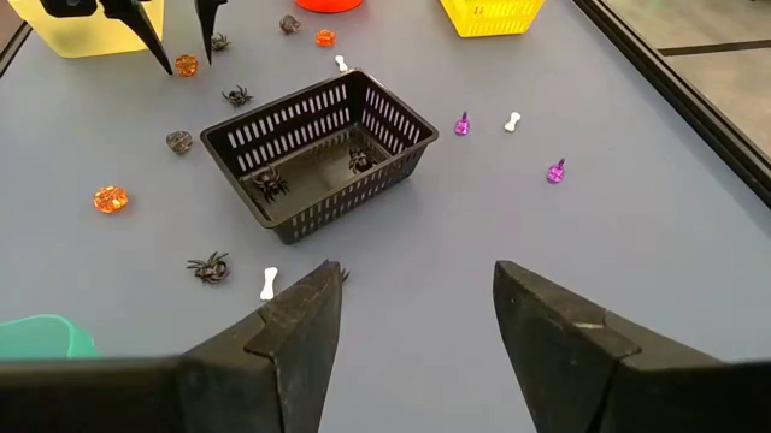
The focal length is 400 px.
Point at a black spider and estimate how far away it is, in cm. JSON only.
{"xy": [212, 272], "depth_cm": 28.8}
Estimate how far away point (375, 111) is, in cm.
35.7
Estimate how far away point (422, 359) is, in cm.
26.1
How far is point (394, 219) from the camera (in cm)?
32.7
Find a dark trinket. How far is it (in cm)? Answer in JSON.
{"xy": [269, 181], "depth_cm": 33.9}
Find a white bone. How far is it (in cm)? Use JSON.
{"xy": [271, 271], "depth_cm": 29.0}
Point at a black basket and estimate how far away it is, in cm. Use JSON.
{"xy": [298, 137], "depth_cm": 35.2}
